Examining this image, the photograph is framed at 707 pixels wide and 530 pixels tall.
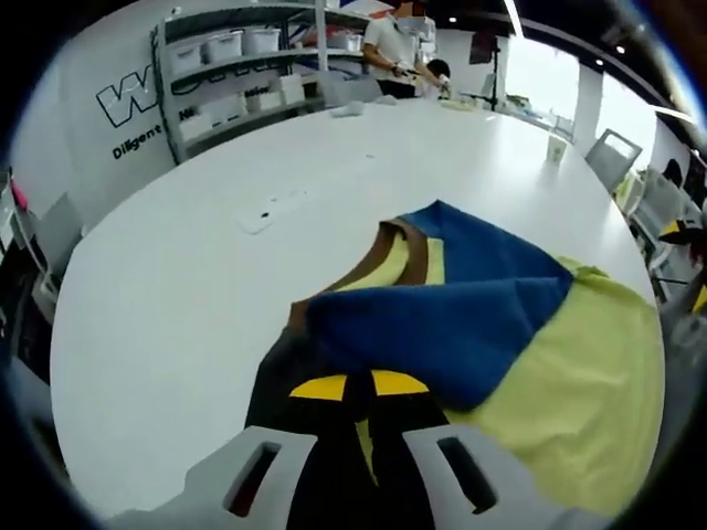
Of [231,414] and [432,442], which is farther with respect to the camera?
[231,414]

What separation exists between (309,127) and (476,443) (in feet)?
2.558

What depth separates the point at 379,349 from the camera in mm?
110

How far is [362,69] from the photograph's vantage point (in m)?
2.662

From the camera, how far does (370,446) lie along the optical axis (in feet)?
0.329

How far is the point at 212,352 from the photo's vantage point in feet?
0.478

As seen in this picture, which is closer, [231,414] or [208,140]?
[231,414]

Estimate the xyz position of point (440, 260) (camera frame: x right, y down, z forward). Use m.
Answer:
(0.073, -0.004, 0.199)

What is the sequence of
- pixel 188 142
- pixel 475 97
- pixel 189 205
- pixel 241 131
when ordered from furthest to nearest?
1. pixel 241 131
2. pixel 475 97
3. pixel 188 142
4. pixel 189 205

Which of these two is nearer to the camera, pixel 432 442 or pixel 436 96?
pixel 432 442

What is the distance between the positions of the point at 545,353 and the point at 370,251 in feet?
0.580

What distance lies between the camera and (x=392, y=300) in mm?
117

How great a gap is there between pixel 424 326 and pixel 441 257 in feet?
0.326

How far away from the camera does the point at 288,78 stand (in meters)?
1.637

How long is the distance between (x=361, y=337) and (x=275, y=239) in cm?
16.5

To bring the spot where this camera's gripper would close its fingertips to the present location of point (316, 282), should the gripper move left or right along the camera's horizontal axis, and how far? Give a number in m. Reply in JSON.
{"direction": "left", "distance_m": 0.032}

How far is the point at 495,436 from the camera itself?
0.092 meters

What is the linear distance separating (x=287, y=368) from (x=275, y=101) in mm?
2341

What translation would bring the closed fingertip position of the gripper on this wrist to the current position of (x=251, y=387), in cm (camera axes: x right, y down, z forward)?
(-6.8, 3.1, 0.5)

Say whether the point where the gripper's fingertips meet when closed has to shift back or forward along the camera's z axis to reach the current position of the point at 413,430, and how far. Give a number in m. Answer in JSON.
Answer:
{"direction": "back", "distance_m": 0.066}

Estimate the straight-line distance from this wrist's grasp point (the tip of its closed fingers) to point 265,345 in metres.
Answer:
0.070

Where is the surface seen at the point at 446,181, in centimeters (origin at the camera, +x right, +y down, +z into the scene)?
(13.4, -12.5, 32.0)

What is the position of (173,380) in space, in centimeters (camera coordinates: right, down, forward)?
(-14.4, 9.1, 12.4)

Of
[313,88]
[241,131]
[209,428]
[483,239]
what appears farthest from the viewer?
[313,88]

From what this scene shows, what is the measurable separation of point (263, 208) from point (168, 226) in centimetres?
17.8

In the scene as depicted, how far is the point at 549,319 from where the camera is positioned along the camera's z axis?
5.72 inches

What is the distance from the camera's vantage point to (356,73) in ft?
8.640
